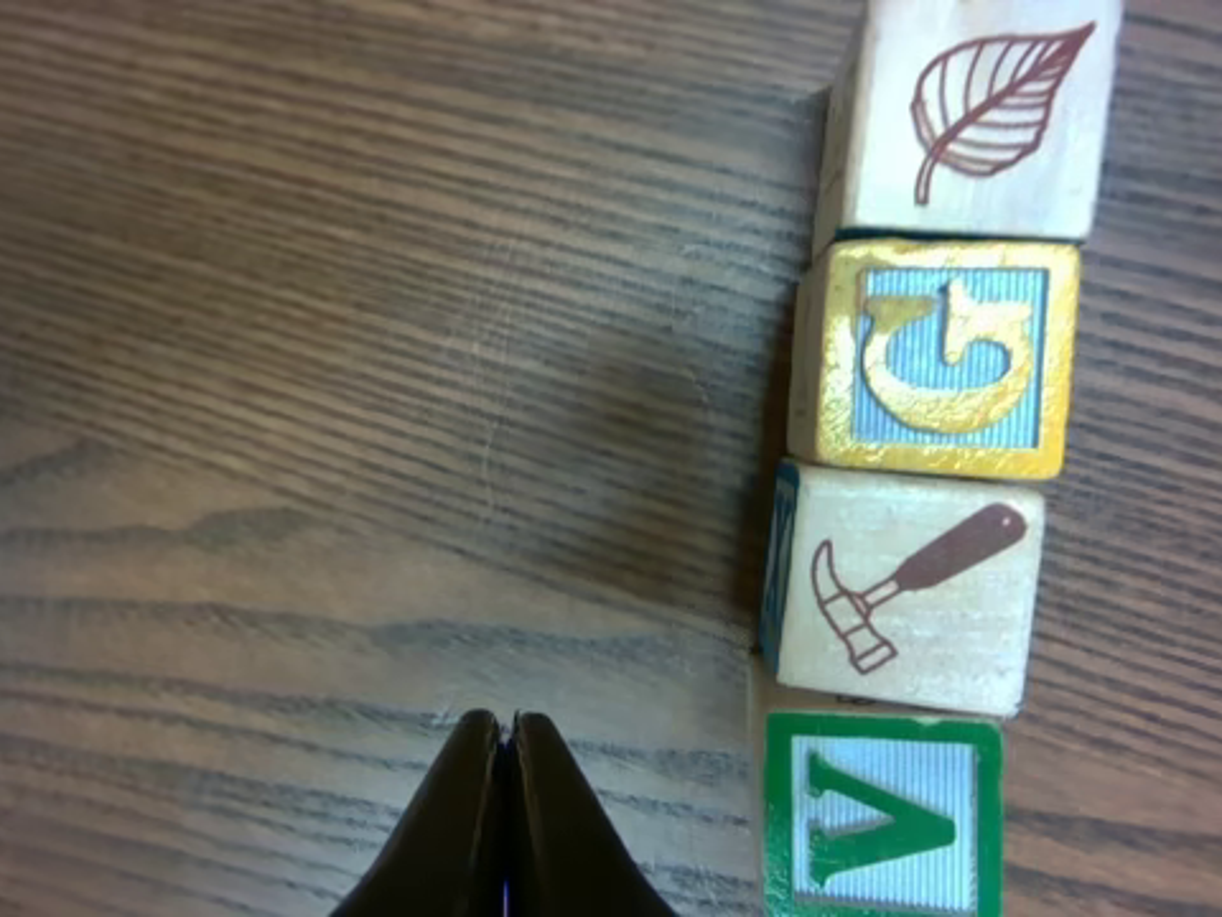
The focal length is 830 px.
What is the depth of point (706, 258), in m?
0.14
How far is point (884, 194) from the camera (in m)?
0.10
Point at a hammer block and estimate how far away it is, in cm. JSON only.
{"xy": [902, 571], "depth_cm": 10.7}
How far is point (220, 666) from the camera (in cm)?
16.2
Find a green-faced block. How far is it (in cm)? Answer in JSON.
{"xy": [879, 780], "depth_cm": 10.8}
